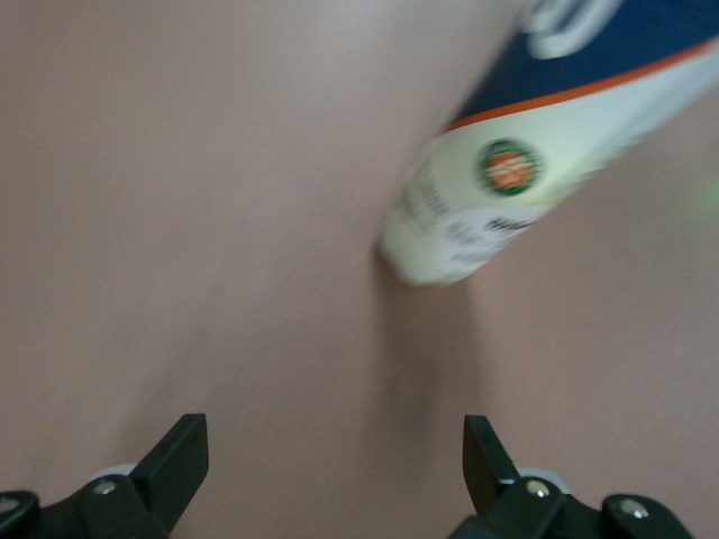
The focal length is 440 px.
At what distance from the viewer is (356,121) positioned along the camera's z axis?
1.150 feet

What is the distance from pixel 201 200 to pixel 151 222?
3.3 centimetres

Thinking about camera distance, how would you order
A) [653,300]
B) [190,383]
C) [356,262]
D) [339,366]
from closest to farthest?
1. [190,383]
2. [339,366]
3. [356,262]
4. [653,300]

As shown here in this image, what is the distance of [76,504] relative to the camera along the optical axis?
0.099m

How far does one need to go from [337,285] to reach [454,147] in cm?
11.2

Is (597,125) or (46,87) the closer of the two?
(597,125)

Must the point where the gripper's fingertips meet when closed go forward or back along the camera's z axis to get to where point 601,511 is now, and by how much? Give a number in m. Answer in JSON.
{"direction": "back", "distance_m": 0.065}

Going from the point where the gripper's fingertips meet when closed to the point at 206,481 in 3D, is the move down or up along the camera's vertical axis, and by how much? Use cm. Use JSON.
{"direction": "down", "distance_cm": 3.5}

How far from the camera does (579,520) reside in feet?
0.328

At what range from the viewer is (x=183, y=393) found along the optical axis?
0.711 ft

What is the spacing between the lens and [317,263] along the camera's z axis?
278mm

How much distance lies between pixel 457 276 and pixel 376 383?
85 millimetres

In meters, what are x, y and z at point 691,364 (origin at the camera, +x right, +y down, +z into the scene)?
(0.275, 0.076, 0.361)

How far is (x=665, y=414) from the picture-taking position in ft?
1.067

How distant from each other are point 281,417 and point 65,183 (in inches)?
7.03

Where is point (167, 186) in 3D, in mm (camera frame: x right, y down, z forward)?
(-119, -53, 265)

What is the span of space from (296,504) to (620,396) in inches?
9.74

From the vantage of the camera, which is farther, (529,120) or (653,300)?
(653,300)

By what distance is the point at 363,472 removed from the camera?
9.05 inches

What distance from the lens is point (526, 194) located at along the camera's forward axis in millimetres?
202

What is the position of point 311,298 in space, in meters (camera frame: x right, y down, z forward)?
(-0.031, 0.015, 0.265)

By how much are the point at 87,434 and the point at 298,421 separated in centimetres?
9.7

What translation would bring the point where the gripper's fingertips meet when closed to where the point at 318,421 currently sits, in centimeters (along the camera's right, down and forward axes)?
(-1.4, 1.7, 6.9)

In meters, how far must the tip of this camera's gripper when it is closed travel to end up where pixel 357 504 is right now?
0.080

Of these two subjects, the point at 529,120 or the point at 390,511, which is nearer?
the point at 529,120

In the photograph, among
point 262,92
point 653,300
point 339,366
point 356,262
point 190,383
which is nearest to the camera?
point 190,383

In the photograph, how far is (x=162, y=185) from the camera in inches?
10.41
